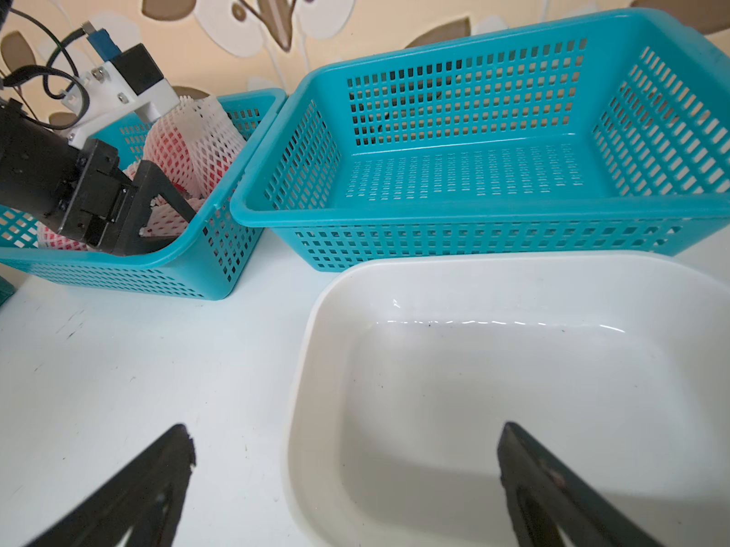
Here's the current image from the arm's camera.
what's the forward distance to the white tray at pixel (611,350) from the fingertips along the gripper's pointing direction
Answer: ~106 mm.
What left-right shift would put the TCP in line with the white tray?
Answer: Right by 188 mm.
